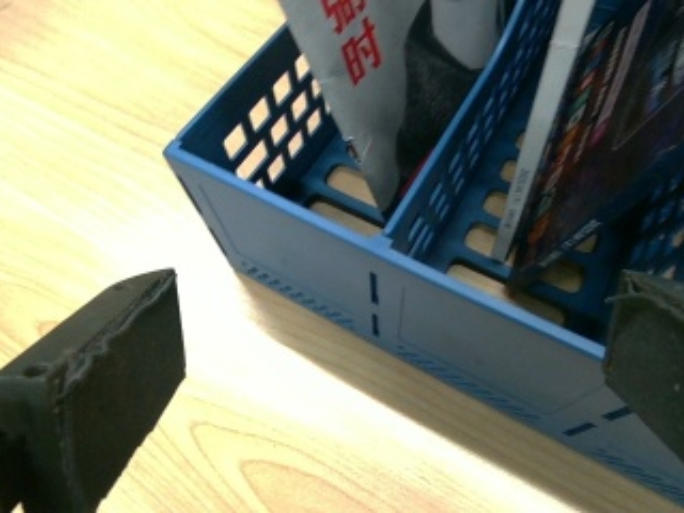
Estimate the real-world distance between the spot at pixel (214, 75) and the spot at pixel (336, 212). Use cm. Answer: 13.9 cm
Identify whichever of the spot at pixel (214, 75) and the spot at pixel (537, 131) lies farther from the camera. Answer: The spot at pixel (214, 75)
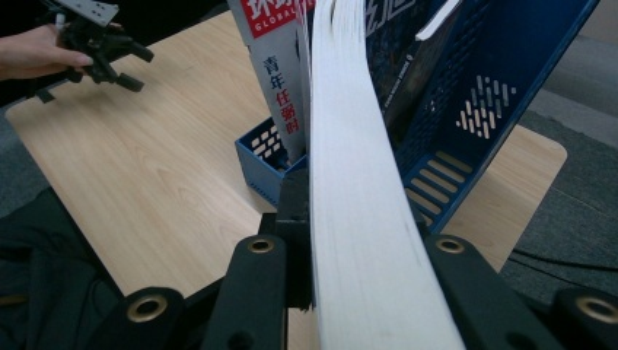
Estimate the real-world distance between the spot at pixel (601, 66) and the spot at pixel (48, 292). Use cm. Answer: 232.5 cm
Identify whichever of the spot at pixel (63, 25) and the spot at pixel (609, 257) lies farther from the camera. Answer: The spot at pixel (609, 257)
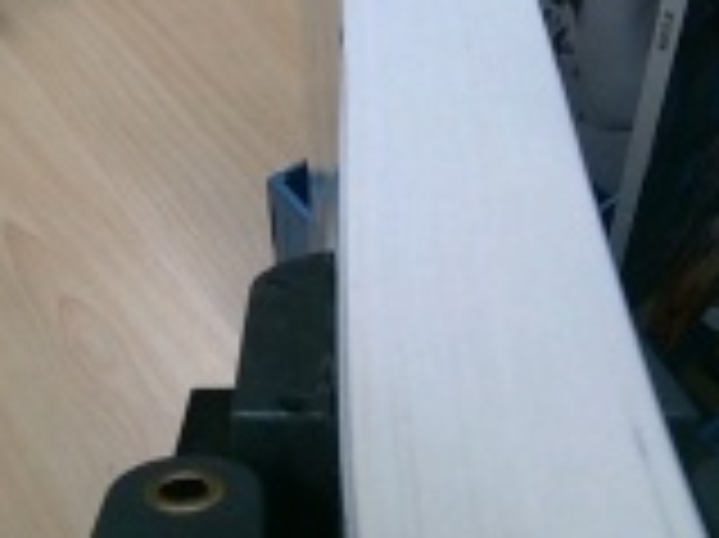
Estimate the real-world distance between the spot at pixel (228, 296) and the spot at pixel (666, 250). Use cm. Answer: 19.2 cm
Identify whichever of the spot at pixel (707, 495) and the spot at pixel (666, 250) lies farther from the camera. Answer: The spot at pixel (666, 250)
